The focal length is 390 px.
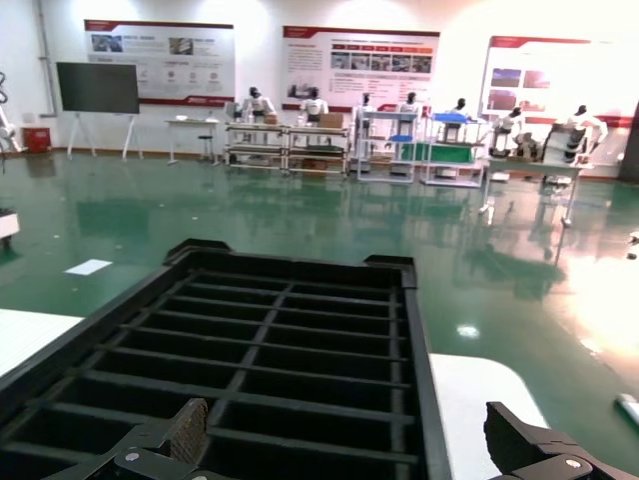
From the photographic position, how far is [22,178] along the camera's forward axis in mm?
5026

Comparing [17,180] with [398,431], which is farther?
[17,180]

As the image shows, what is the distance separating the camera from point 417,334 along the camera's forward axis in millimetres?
393

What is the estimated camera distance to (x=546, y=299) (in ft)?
8.621

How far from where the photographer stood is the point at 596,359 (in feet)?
6.553

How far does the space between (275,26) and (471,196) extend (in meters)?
4.000

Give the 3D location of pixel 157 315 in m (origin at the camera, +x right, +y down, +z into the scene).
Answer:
(-0.192, 0.085, 0.454)

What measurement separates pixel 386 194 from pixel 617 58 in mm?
4066

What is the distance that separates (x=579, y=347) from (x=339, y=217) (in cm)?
252.3

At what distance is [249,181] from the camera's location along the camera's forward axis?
5.612 m

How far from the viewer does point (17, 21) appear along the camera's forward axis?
602.0 centimetres

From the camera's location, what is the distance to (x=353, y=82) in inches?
246.76

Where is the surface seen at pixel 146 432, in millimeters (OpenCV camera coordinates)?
(-57, 62, 126)

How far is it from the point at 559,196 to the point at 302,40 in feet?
14.920

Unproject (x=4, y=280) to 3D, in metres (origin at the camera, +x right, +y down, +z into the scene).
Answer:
(-1.948, 0.233, 2.375)

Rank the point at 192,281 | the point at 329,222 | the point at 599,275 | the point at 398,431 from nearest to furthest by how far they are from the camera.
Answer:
1. the point at 398,431
2. the point at 192,281
3. the point at 599,275
4. the point at 329,222

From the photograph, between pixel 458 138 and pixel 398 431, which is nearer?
pixel 398 431

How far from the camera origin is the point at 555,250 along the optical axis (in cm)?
359.4

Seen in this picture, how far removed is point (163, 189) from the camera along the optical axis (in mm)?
4890

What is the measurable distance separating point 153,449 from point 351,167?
6.288 m

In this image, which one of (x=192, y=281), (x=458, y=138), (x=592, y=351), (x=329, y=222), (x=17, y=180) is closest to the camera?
(x=192, y=281)

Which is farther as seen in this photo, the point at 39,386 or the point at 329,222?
the point at 329,222

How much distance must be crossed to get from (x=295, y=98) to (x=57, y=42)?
3979 mm
